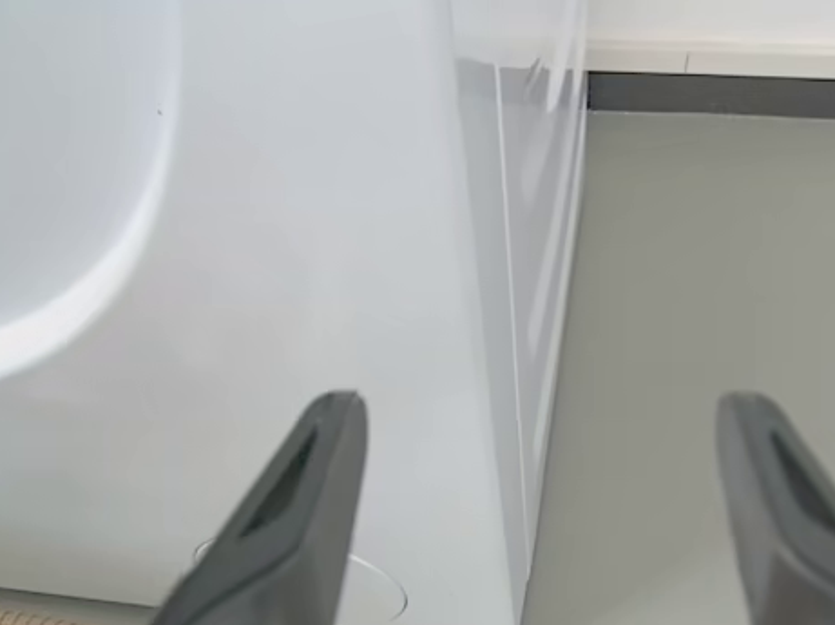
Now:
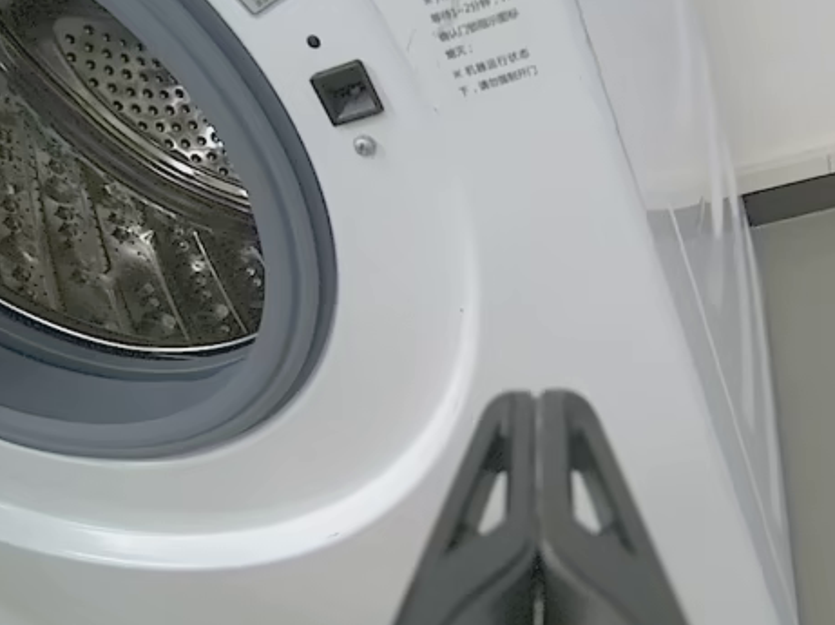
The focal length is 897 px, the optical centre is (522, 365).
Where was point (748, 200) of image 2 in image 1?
[594, 79]
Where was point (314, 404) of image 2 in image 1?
out of view
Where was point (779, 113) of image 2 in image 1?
out of view
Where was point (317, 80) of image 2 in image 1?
out of view
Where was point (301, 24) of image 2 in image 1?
out of view
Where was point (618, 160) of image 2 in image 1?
out of view
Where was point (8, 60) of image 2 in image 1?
out of view
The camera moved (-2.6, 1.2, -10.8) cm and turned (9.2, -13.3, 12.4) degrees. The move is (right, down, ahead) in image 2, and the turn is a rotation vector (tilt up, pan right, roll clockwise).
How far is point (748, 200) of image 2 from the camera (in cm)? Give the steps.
Same point in image 1: (594, 79)
Lens distortion: small
With the camera's turn undone = (594, 79) rotated by (-9.2, 13.3, -12.4) degrees = (754, 192)
Parallax in y = 192 − 200 = -8 px, too small to triangulate
Estimated depth ≈ 99.1 cm
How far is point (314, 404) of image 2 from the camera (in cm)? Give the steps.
Same point in image 1: out of view, so can't triangulate
Estimated depth ≈ 46.9 cm
